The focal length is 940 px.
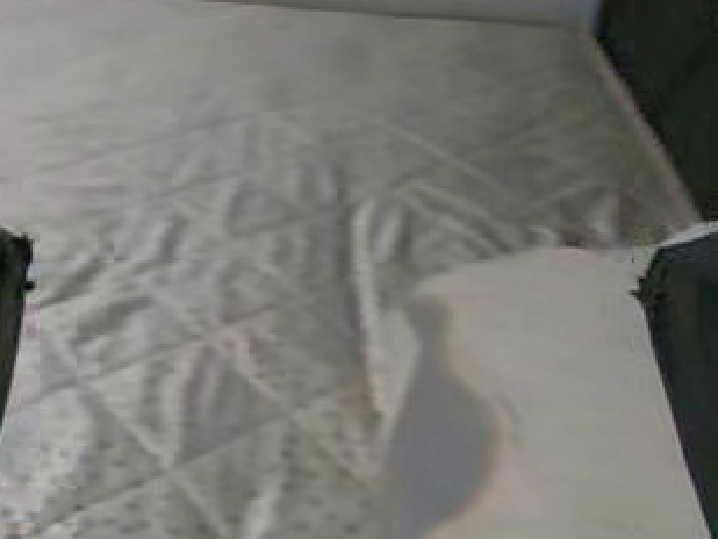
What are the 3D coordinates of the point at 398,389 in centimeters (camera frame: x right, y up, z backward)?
(2.2, -7.1, -57.1)

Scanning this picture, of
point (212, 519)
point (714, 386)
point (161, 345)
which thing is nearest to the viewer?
point (714, 386)

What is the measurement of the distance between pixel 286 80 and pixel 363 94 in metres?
0.090

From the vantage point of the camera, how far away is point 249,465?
0.596 metres

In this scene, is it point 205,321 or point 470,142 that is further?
point 470,142

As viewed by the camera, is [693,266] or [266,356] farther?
[266,356]

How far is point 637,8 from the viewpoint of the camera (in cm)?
110.2

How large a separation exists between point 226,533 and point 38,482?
0.119 m

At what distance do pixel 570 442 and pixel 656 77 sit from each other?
0.701 meters

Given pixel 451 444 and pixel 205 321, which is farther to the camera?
pixel 205 321

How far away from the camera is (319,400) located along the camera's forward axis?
65.1 centimetres

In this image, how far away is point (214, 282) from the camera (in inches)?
29.36

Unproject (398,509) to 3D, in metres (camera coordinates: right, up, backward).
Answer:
(0.018, -0.115, -0.465)

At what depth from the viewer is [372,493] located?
1.941 feet

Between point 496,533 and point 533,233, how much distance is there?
0.483 meters

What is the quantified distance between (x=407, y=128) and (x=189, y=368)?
43.0 centimetres

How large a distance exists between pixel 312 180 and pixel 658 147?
0.367 metres

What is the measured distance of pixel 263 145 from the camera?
0.935 m

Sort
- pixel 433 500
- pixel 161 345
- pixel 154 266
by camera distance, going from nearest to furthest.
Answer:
1. pixel 433 500
2. pixel 161 345
3. pixel 154 266

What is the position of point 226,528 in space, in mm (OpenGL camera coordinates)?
(-78, -150, -554)

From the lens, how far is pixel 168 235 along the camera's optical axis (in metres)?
0.789

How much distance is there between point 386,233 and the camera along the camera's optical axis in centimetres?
82.9

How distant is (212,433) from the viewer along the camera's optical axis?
613 millimetres
